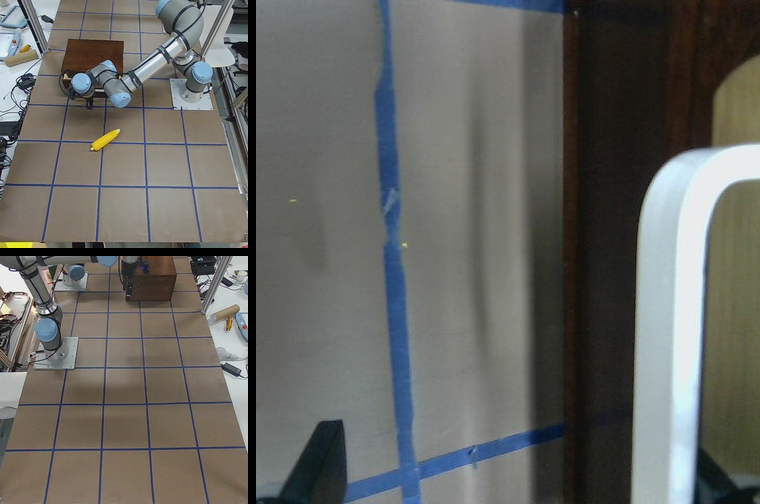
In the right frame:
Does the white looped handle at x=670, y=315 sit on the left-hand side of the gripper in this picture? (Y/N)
N

